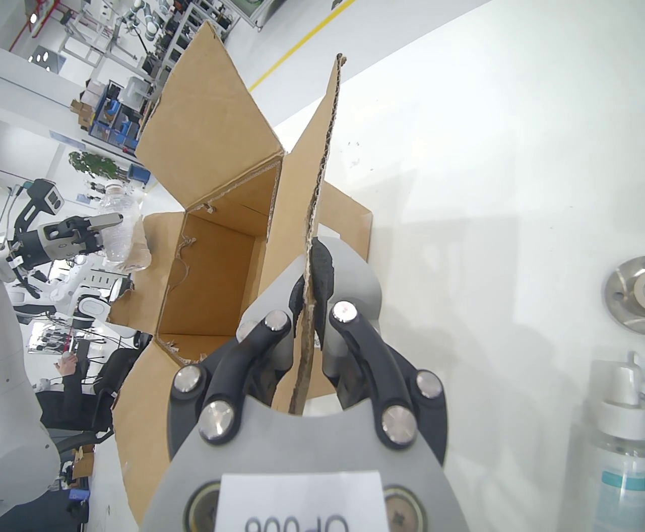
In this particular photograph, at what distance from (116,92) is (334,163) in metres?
6.21

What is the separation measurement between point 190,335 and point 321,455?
45.8 centimetres

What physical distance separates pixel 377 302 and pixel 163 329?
0.43m

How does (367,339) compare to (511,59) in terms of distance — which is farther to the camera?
(511,59)

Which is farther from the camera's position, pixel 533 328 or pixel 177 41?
pixel 177 41

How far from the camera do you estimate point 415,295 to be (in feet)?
0.87

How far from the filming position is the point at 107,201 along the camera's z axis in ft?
1.40

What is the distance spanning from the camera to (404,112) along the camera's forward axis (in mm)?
337

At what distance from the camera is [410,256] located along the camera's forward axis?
0.28 metres

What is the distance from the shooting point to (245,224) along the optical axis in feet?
1.46

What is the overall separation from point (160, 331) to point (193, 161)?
11.31 inches

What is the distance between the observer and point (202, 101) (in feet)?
0.81

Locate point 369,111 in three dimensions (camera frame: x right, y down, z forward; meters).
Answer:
(0.091, -0.239, 0.388)

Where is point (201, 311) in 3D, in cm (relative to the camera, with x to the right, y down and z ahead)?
(-20.8, 10.1, 44.6)

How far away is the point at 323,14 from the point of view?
1799 mm

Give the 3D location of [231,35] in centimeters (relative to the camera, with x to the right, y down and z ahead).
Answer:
(-133.9, -362.6, 373.4)

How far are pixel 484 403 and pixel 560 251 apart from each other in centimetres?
14.5

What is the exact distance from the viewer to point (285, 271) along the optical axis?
0.374 ft

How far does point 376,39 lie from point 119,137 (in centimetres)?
536.5

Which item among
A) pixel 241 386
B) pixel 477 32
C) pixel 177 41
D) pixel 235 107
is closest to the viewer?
pixel 241 386

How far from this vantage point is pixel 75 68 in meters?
4.02

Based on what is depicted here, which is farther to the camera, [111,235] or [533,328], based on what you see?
[111,235]

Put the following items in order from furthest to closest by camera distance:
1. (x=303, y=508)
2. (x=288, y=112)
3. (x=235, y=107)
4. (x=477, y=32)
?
(x=288, y=112)
(x=477, y=32)
(x=235, y=107)
(x=303, y=508)
